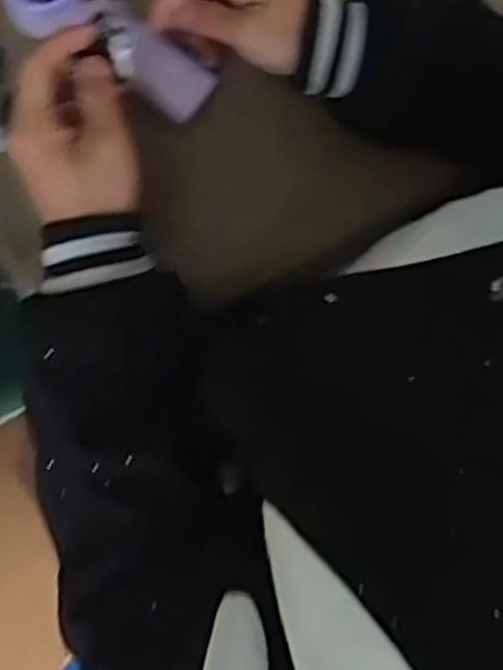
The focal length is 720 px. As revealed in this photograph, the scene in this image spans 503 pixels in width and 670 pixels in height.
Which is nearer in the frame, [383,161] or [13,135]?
[13,135]

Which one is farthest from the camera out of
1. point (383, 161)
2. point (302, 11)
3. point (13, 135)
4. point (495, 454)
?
point (383, 161)

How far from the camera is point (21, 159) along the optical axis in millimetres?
387

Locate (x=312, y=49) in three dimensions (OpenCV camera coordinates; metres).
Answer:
(0.041, -0.184, 0.444)

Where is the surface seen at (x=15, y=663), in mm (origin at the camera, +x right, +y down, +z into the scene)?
(-194, 253, 654)

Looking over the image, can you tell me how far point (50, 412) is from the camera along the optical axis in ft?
1.32

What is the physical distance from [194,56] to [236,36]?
2.04 inches

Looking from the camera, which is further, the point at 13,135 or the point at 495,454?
the point at 13,135

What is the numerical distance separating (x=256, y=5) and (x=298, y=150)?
0.358 ft

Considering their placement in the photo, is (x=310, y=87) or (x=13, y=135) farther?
(x=310, y=87)

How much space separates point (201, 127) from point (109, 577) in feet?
0.90

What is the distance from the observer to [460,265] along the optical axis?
309 millimetres

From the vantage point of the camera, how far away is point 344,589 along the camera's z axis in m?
0.24

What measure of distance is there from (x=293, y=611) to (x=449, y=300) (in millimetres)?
129

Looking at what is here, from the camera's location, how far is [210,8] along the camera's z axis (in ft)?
1.42

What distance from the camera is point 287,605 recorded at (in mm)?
259

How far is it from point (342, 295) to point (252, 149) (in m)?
0.15

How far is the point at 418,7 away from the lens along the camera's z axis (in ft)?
1.55

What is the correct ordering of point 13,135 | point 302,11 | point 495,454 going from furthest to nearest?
point 302,11 > point 13,135 > point 495,454

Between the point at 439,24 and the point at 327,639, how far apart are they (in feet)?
1.32

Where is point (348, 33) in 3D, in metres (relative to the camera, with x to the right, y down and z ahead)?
(0.065, -0.199, 0.453)

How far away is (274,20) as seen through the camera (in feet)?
1.39

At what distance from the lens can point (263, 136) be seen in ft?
1.60
